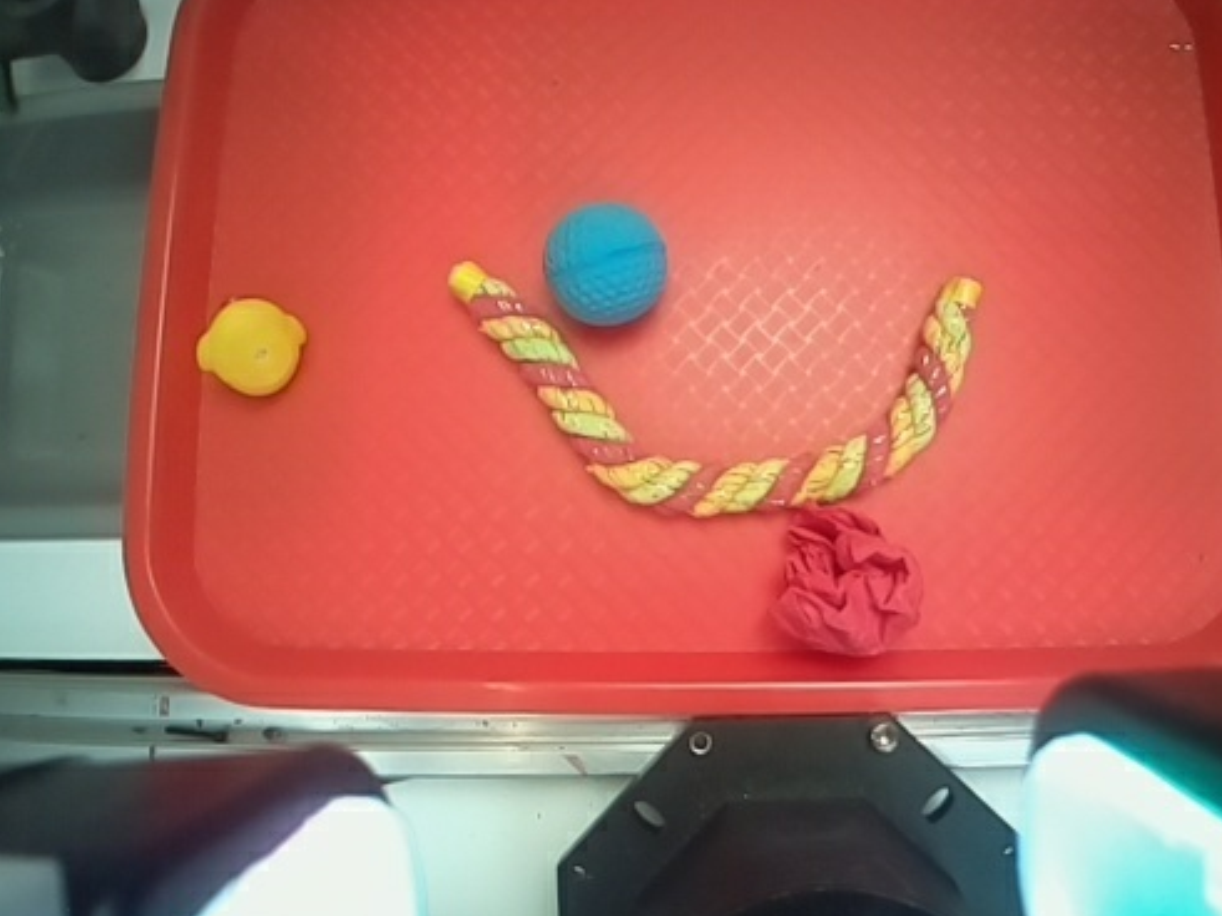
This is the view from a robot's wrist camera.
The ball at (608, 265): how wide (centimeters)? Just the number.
3.8

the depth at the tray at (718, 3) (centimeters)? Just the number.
30.1

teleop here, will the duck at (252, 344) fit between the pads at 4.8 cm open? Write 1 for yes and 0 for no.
1

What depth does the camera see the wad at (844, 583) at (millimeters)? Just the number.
243

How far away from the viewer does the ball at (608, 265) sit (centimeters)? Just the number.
25.0

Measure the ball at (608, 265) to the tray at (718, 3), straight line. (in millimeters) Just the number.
127

